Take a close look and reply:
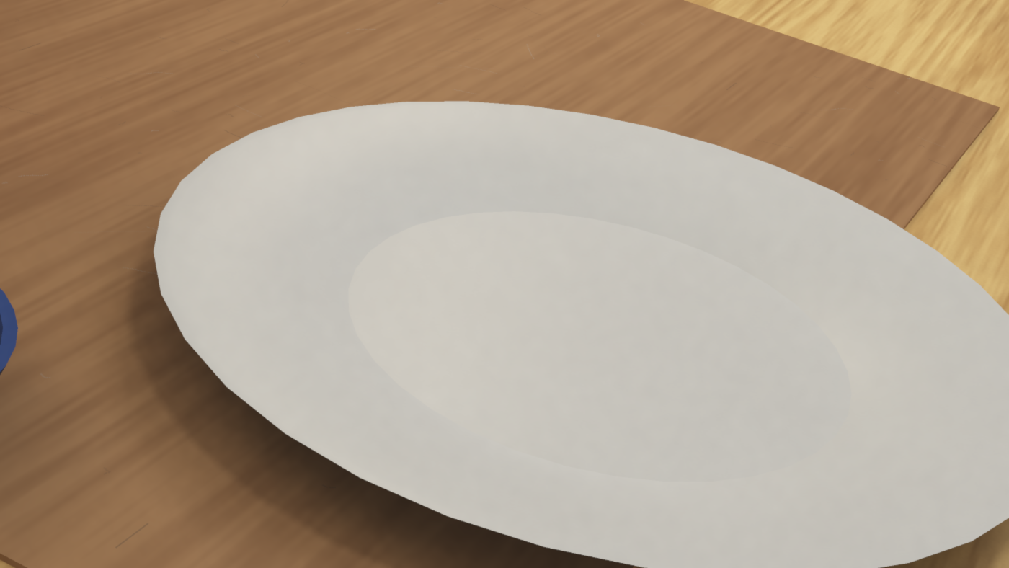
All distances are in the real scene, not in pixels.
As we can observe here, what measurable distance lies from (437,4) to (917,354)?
26.9cm

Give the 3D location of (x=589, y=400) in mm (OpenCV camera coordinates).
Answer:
(20, 28, 412)

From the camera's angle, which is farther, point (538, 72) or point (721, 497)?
point (538, 72)

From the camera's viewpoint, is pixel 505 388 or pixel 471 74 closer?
pixel 505 388

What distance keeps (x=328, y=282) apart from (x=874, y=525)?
0.488 ft

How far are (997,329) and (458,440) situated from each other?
0.540 feet

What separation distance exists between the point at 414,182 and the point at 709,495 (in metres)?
0.15

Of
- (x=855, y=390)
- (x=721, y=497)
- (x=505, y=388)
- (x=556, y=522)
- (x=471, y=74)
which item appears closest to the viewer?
(x=556, y=522)

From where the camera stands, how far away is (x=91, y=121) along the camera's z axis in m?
0.50

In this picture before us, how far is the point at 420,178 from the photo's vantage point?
1.611ft

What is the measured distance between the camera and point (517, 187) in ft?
1.65

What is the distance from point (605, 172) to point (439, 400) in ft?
0.45

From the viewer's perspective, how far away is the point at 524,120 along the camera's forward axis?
527 mm

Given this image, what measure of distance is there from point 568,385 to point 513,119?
0.13m

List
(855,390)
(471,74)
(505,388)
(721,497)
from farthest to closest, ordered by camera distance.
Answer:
(471,74) > (855,390) > (505,388) > (721,497)

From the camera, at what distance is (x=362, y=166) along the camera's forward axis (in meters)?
0.48

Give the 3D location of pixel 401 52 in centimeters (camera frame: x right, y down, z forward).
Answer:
(-3.6, -8.0, 59.9)

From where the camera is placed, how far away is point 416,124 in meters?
0.51

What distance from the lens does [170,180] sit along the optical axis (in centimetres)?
48.1

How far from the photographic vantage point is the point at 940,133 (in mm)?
630

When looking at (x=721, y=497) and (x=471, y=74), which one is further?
(x=471, y=74)

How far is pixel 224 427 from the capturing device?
381mm

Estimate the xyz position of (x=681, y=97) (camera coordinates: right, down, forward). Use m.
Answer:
(0.063, -0.066, 0.612)
